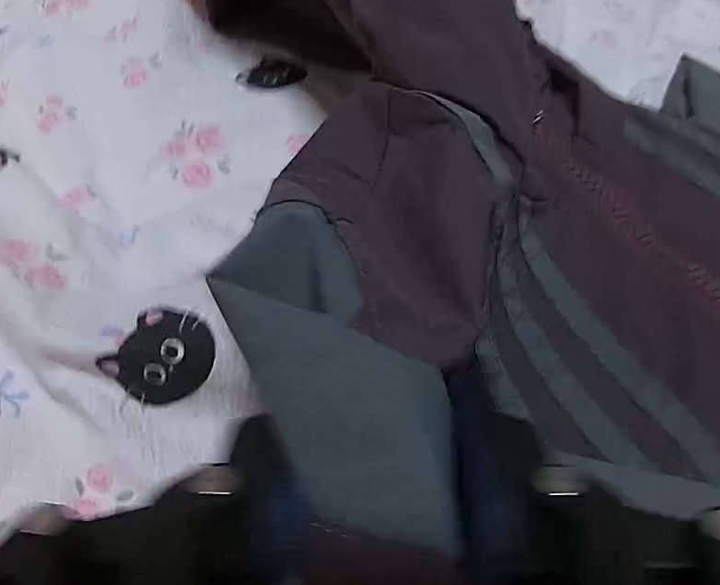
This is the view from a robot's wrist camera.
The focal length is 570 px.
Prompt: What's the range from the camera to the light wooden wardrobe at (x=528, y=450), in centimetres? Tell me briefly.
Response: I can't tell, because I don't see any light wooden wardrobe.

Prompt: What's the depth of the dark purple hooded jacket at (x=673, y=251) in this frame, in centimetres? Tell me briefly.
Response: In camera coordinates, the dark purple hooded jacket at (x=673, y=251) has a depth of 17.5 cm.

